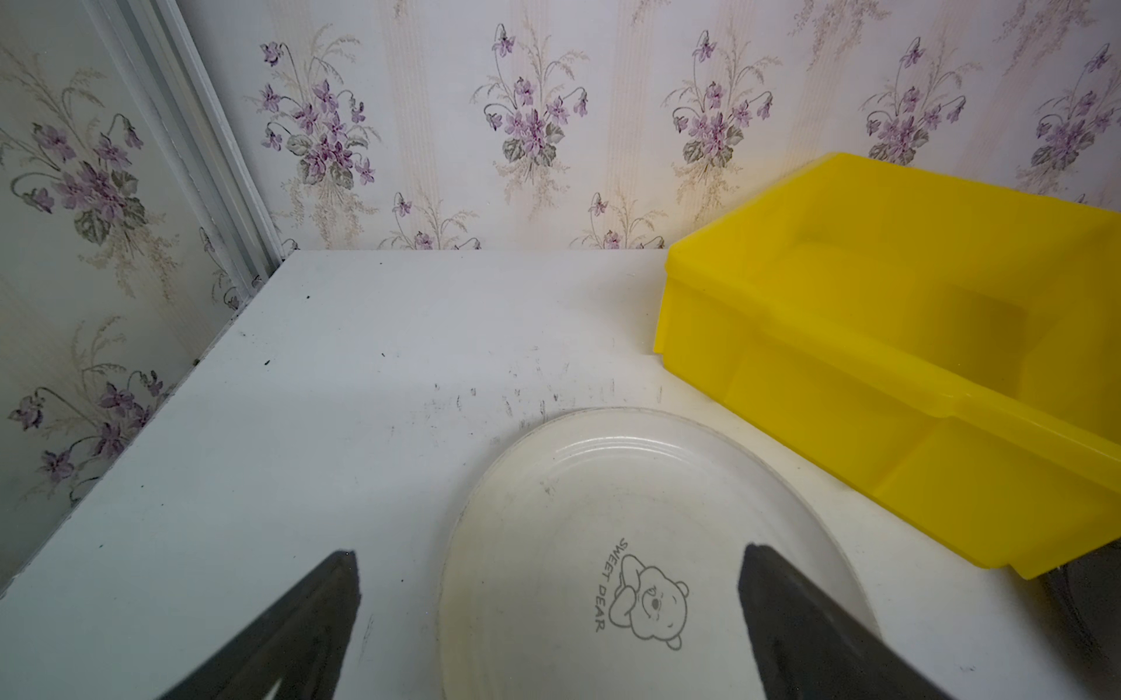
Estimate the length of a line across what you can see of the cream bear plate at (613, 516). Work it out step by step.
Actual size ≈ 19.9 cm
Edges: (447, 554), (842, 554)
Size in pixels = 842 - 447 = 395 px
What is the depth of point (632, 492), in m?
0.24
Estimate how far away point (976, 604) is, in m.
0.20
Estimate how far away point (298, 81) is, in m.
0.41
